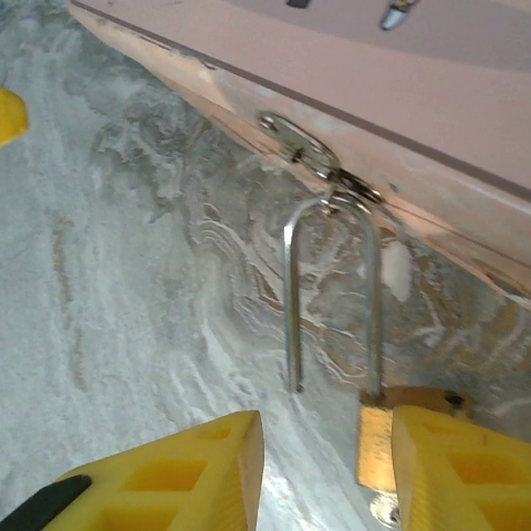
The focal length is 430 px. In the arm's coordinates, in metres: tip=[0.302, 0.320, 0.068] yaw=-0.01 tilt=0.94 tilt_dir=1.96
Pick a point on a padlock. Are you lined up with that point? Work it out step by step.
Padlock: at (376, 448)
Where the gripper would land if lowered vertically: (371, 431)
Offset right in the picture: about 0.001 m
Offset up in the picture: about -0.004 m
Picture right, in the arm's axes = (cos(yaw), sin(yaw)) = (cos(-0.01), sin(-0.01)) = (1.000, -0.010)
Picture up, in the arm's axes = (-sin(yaw), cos(yaw)) = (0.010, 1.000)
Move = offset right * picture right + offset up * picture up = 0.001 * (1.000, -0.010) + (-0.004) * (0.010, 1.000) = (0.001, -0.004) m
New position = tip + move = (0.302, 0.320) + (0.001, -0.004) = (0.303, 0.316) m
Distance to move = sqrt(0.001^2 + (-0.004)^2) = 0.004 m
Lined up (within 0.02 m)? 0.004 < 0.02, so yes
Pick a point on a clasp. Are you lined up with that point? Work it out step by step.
Clasp: at (301, 137)
Where the gripper would land if lowered vertically: (371, 431)
Offset right in the picture: about 0.011 m (measured in the arm's xy plane; from this camera angle, the point appears left of the landing spot)
Offset up in the picture: about 0.052 m
Picture right, in the arm's axes = (cos(yaw), sin(yaw)) = (cos(-0.01), sin(-0.01)) = (1.000, -0.010)
Picture up, in the arm's axes = (-sin(yaw), cos(yaw)) = (0.010, 1.000)
Move = offset right * picture right + offset up * picture up = 0.011 * (1.000, -0.010) + 0.052 * (0.010, 1.000) = (0.012, 0.052) m
New position = tip + move = (0.302, 0.320) + (0.012, 0.052) = (0.314, 0.372) m
Distance to move = sqrt(0.012^2 + 0.052^2) = 0.053 m
Lined up (within 0.02 m)? 0.053 >= 0.02, so no
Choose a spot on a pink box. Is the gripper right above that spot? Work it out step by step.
Pink box: at (499, 166)
Where the gripper would land if lowered vertically: (371, 431)
Offset right in the picture: about 0.045 m
Offset up in the picture: about 0.029 m
Picture right, in the arm's axes = (cos(yaw), sin(yaw)) = (cos(-0.01), sin(-0.01)) = (1.000, -0.010)
Picture up, in the arm's axes = (-sin(yaw), cos(yaw)) = (0.010, 1.000)
Move = offset right * picture right + offset up * picture up = 0.045 * (1.000, -0.010) + 0.029 * (0.010, 1.000) = (0.045, 0.029) m
New position = tip + move = (0.302, 0.320) + (0.045, 0.029) = (0.347, 0.349) m
Distance to move = sqrt(0.045^2 + 0.029^2) = 0.054 m
Lined up (within 0.02 m)? 0.054 >= 0.02, so no
